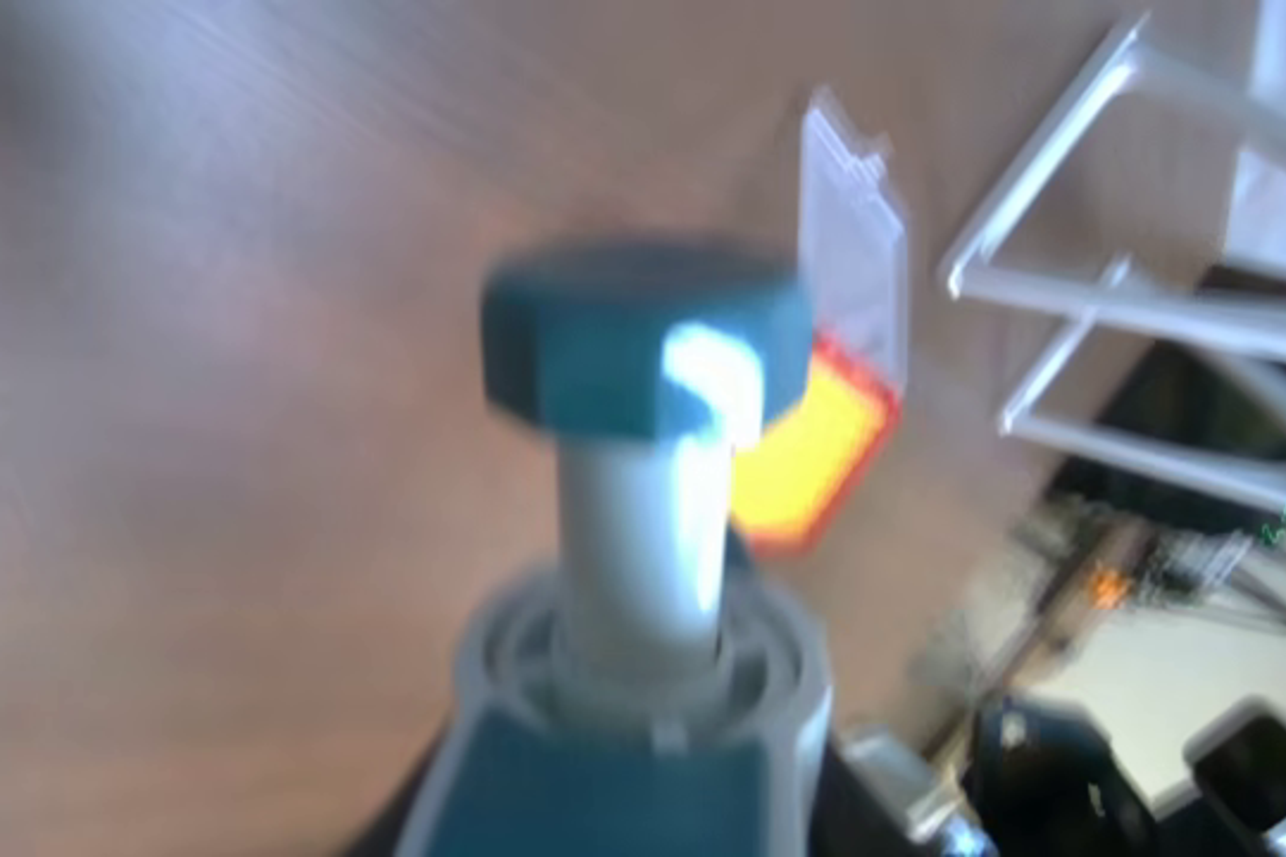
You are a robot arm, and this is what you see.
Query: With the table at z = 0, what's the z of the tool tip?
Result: The drop is 163 mm.
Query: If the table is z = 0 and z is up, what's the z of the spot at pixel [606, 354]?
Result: Its height is 161 mm.
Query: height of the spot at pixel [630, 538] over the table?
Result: It's 166 mm up.
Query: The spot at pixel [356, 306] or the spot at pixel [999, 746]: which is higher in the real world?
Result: The spot at pixel [999, 746] is higher.
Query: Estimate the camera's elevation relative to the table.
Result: The camera is at 202 mm.
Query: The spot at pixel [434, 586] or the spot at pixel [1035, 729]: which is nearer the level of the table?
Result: The spot at pixel [434, 586] is lower.
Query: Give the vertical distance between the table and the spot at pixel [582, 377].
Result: Its height is 160 mm.
